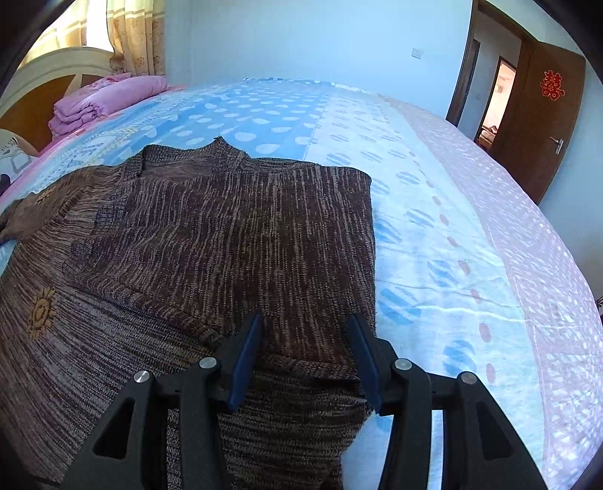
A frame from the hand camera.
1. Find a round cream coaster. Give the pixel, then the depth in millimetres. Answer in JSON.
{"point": null, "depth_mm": null}
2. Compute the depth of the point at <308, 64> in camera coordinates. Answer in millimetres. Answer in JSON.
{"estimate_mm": 1431}
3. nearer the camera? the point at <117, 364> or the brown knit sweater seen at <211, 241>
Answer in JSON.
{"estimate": "point at <117, 364>"}
